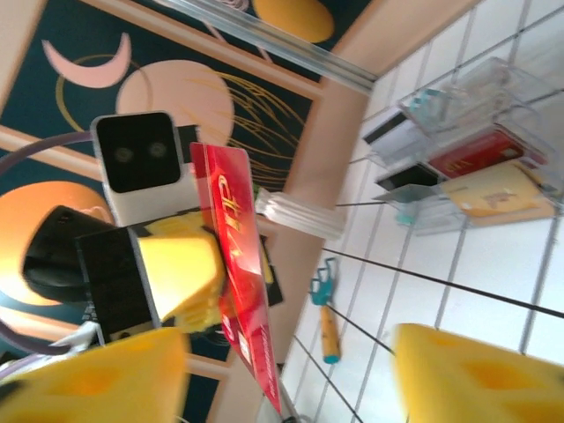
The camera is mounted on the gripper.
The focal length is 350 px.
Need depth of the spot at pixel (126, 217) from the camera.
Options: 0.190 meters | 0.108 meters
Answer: 0.190 meters
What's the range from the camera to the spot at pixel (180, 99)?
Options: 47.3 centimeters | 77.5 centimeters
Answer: 77.5 centimeters
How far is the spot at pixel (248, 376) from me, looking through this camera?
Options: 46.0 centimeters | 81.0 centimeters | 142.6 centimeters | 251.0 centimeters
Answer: 81.0 centimeters
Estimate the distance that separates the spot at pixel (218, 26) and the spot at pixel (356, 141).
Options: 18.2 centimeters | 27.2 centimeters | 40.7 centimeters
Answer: 40.7 centimeters
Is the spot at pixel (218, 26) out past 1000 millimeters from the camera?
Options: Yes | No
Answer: No
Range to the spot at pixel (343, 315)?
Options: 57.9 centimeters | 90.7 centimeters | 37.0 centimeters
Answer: 57.9 centimeters
